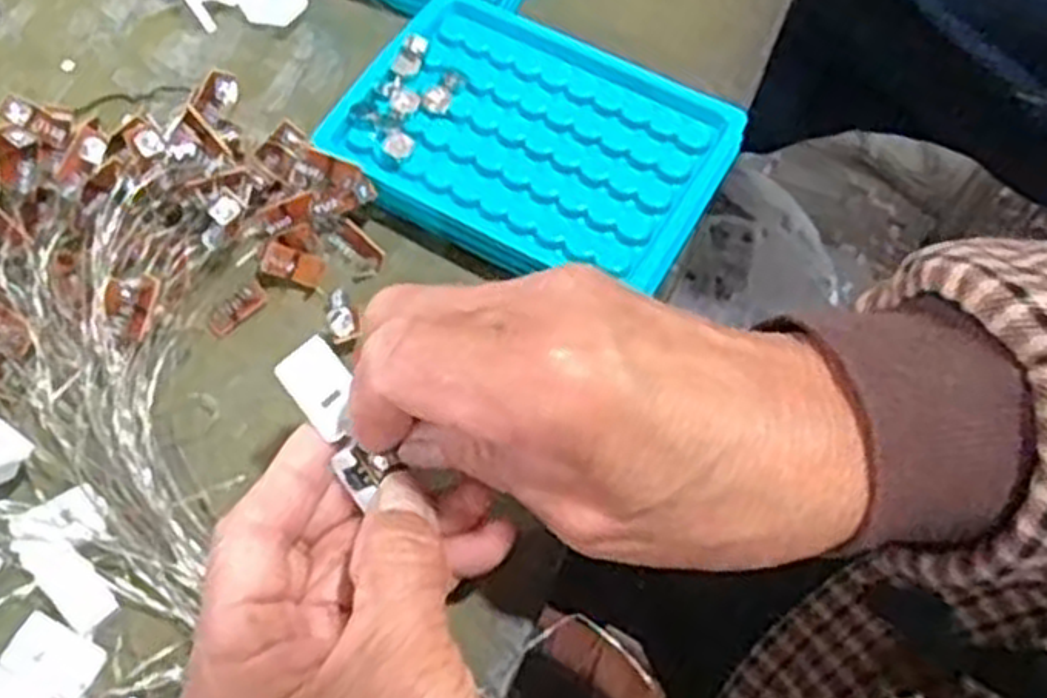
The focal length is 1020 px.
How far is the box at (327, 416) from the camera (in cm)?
28.7
